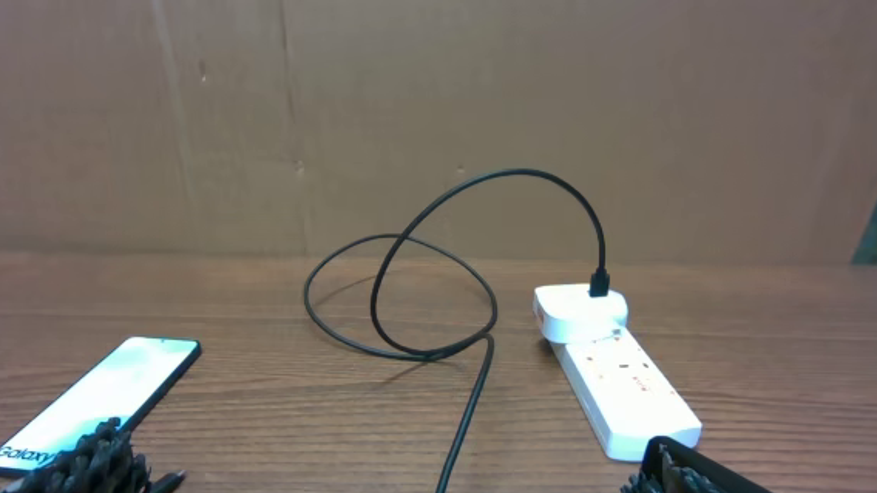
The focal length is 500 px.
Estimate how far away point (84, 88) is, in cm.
58.2
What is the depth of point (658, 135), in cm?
54.2
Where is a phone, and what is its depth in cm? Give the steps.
Pixel: (119, 388)
Edges: (24, 473), (183, 338)
Apparent span = √((183 - 24)² + (473 - 338)²) = 209 px
Actual span ≈ 15.6 cm
Distance from the camera = focal length · actual span / apparent span = 500 · 15.6 / 209 = 37.3 cm
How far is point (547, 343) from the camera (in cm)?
45.1
